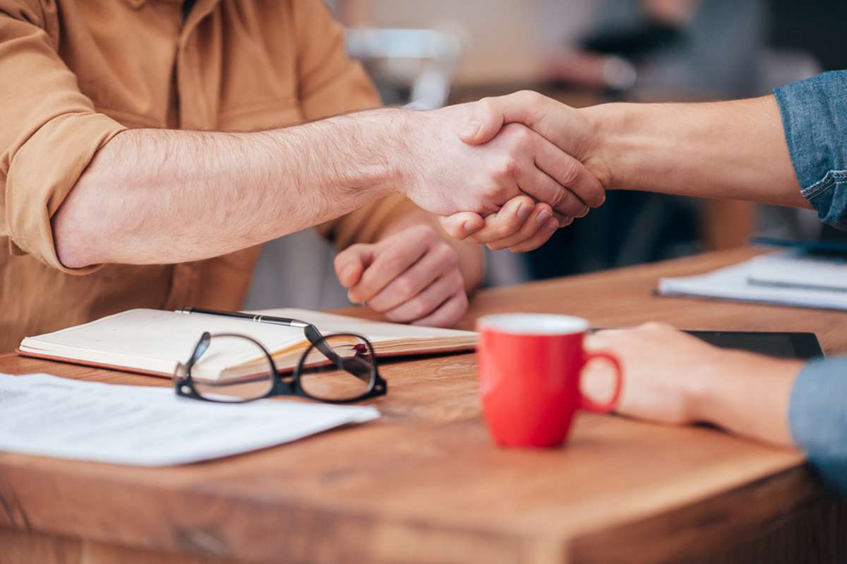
Query: Can you tell how far point column 224, row 45 is from the camera?
Result: 145.0 cm
Query: how much further is the open notebook at column 183, row 332 than the red ceramic mug at column 534, row 377 from the cam
Result: 24.5 cm
Query: The black pen at column 247, row 316 is how far from the camera?
Result: 113.8 cm
Query: i need the depth for the black tablet at column 765, row 343
Result: 113.1 cm
Query: In this picture, how far from the camera is the black-framed eyeglasses at column 263, row 378?
Result: 97.7 cm
Query: What's the distance from my viewpoint to point column 66, row 145?
Result: 112.7 cm
Query: What's the 3D distance the red ceramic mug at column 534, row 377 to the black tablet at column 765, row 343?
Result: 34.2 cm
Query: If I'm looking through this camera, how far away is point column 8, row 457?
Result: 86.9 cm
